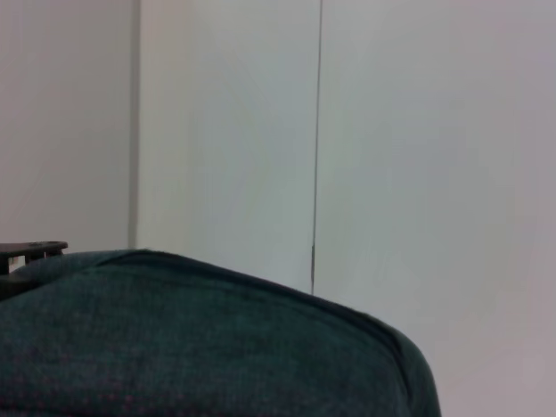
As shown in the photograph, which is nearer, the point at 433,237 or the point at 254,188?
the point at 433,237

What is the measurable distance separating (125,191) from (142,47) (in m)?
0.278

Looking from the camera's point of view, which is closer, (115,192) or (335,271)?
(335,271)

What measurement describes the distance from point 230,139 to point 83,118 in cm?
44.0

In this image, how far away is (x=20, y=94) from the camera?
98.2 cm

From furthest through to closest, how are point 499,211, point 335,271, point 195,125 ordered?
point 195,125 → point 335,271 → point 499,211

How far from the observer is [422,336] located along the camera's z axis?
43.7cm

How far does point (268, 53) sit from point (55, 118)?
556 mm

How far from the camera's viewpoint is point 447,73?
0.402 m

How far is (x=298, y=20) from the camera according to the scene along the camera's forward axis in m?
0.571

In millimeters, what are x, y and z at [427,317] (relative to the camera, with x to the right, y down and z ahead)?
(119, 87, 432)

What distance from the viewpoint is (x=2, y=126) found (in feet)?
3.199

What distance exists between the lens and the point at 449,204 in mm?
405

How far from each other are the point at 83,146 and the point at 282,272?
1.936ft

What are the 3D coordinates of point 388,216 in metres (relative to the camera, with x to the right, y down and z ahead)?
(0.095, 0.007, 0.463)

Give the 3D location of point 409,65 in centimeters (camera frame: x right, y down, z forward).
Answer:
(10.6, -11.5, 43.7)

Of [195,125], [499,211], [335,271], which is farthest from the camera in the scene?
[195,125]

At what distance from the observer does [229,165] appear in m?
0.733

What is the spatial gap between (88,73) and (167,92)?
0.217 m

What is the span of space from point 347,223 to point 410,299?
102mm

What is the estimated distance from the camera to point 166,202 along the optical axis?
938 mm

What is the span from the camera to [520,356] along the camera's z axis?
365 mm

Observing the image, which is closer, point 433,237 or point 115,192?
point 433,237
